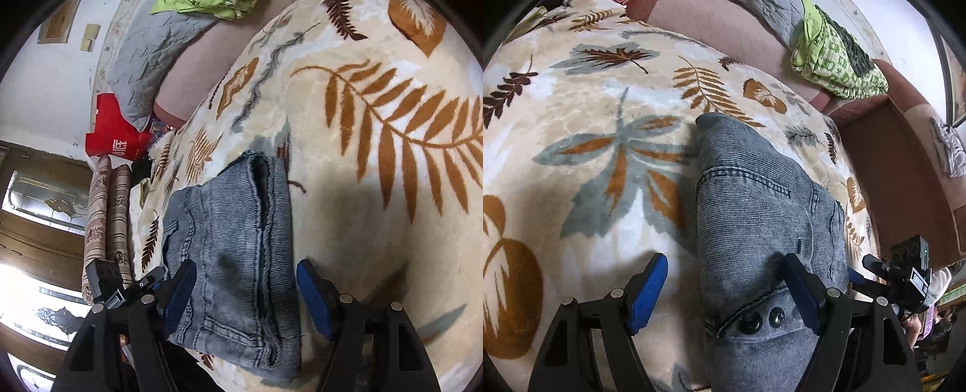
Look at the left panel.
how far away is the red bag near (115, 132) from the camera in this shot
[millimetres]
624 millimetres

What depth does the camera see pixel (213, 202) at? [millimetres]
165 millimetres

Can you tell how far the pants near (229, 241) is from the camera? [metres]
0.148 metres

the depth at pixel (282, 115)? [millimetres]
176 millimetres

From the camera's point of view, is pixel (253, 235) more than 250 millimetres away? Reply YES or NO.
NO

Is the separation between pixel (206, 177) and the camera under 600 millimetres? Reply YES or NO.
YES

